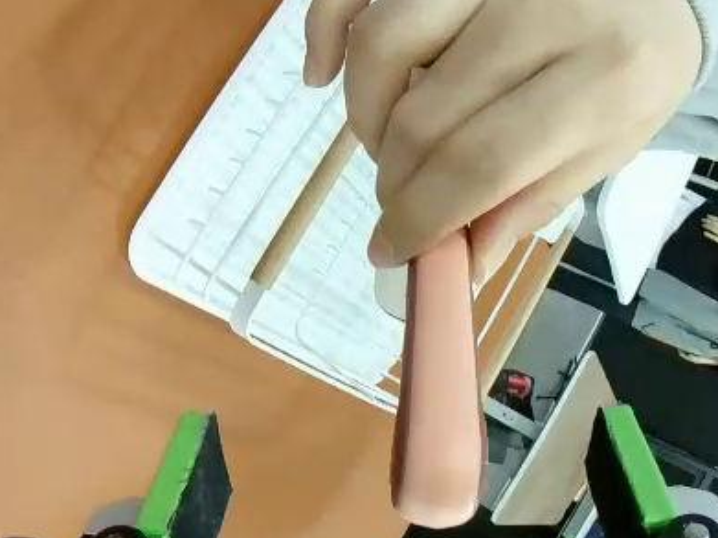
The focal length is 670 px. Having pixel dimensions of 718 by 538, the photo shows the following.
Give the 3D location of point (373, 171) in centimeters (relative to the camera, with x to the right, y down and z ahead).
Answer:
(1.3, -9.1, 61.9)

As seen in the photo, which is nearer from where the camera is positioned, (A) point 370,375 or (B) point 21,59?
(B) point 21,59

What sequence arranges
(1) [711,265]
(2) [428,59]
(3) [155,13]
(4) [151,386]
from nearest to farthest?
1. (2) [428,59]
2. (3) [155,13]
3. (4) [151,386]
4. (1) [711,265]

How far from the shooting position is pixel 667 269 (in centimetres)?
207.4

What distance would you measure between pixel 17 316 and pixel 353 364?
0.40m

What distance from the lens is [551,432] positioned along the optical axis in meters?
1.92

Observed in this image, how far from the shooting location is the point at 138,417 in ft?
1.71

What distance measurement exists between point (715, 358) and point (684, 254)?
95.7cm

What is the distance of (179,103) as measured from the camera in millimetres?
438

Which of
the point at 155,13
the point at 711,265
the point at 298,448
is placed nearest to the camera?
the point at 155,13

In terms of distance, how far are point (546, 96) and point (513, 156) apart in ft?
0.06

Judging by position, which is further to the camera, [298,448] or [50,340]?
[298,448]

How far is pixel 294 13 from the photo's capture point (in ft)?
1.55

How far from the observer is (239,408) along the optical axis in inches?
24.42

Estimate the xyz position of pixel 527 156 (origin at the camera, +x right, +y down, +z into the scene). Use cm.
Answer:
(4.6, -3.1, 17.6)

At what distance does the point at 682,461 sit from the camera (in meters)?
4.29

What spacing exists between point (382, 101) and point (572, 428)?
2096mm

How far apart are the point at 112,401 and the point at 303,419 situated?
0.26 m

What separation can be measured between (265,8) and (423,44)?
31.1 cm

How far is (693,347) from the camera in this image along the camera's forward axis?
269.8cm

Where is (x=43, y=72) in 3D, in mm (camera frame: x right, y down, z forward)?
(-188, -113, 351)

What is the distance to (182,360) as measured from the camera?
53.7 centimetres
